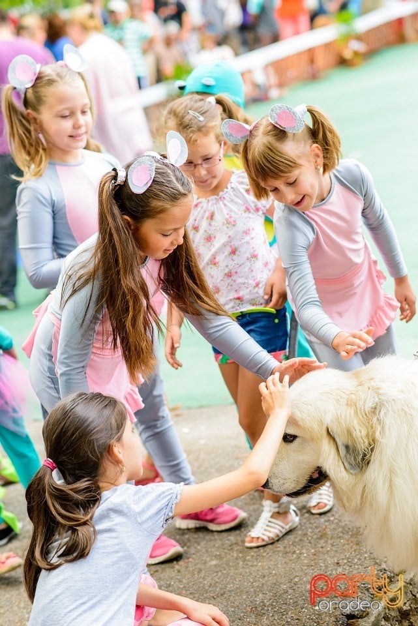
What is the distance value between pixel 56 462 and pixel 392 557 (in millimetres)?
1158

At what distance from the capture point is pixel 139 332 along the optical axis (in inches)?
98.9

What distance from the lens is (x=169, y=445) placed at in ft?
10.9

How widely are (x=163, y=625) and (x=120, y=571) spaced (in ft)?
1.38

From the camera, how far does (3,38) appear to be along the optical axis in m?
6.87

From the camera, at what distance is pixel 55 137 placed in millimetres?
3246

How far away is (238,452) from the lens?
398 centimetres

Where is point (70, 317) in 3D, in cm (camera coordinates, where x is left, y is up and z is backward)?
(46, -1, -247)

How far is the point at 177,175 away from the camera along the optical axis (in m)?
2.45

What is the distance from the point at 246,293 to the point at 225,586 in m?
1.20

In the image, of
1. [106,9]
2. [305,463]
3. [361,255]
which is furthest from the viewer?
[106,9]

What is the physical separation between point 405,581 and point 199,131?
6.27ft

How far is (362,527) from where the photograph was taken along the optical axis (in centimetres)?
256

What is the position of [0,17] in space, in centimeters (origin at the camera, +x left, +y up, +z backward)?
(201, 285, -718)

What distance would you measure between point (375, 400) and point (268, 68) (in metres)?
12.1

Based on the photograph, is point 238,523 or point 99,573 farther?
point 238,523

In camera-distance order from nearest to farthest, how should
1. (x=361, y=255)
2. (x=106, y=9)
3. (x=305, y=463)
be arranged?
(x=305, y=463)
(x=361, y=255)
(x=106, y=9)

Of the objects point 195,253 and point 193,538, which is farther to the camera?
point 193,538

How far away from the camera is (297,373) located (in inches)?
106

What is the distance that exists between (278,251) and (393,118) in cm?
767

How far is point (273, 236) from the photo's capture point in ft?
11.1

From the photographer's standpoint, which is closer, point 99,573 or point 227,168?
point 99,573

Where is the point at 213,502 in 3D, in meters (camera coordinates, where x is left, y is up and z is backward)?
(-0.01, -0.56, -2.22)
